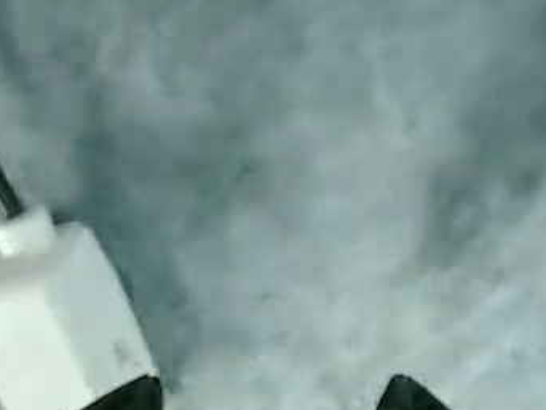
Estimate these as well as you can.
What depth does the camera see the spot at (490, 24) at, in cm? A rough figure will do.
12 cm
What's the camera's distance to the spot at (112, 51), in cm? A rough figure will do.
12 cm
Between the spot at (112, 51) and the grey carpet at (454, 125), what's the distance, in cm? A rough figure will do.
6 cm
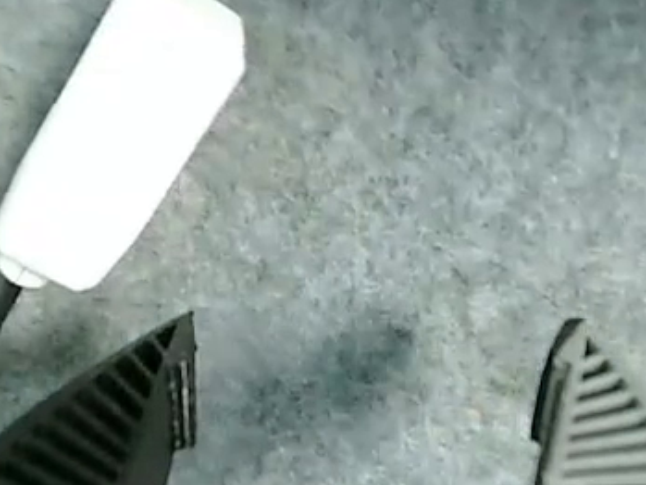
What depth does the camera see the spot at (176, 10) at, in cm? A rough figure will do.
13 cm
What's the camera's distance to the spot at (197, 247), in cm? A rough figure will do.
15 cm
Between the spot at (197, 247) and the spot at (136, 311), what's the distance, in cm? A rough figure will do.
2 cm
